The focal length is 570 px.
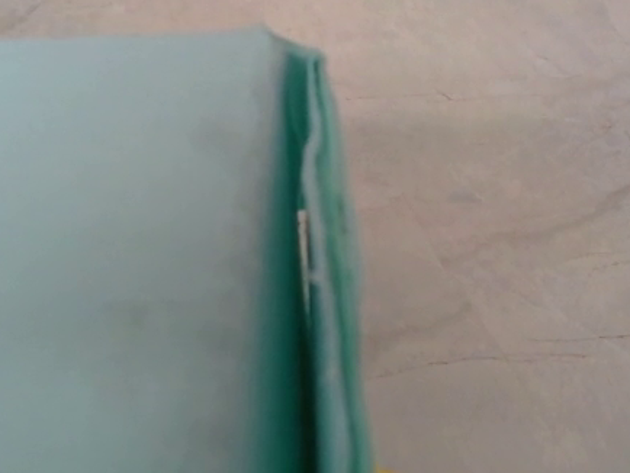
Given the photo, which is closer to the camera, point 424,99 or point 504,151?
point 504,151

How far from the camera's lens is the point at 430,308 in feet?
0.754

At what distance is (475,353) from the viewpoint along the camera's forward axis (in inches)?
8.59

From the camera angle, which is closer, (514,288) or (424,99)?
(514,288)

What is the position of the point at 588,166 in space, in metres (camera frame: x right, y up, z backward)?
(0.122, 0.031, -0.260)

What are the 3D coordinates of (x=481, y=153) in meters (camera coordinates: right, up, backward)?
(0.077, 0.038, -0.268)

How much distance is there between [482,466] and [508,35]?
8.67 inches

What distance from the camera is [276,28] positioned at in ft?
1.067

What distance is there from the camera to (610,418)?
0.201 meters

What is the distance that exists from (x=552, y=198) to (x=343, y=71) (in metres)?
0.123

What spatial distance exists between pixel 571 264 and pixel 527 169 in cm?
5.1

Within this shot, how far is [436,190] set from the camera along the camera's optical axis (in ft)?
0.851

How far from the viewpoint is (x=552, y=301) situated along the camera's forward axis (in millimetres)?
227

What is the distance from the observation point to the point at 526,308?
0.226 m

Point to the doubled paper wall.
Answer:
(322, 360)

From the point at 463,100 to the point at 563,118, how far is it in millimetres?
47

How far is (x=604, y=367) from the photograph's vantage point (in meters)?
0.211

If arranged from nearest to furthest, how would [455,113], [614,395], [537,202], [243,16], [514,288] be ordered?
[614,395], [514,288], [537,202], [455,113], [243,16]
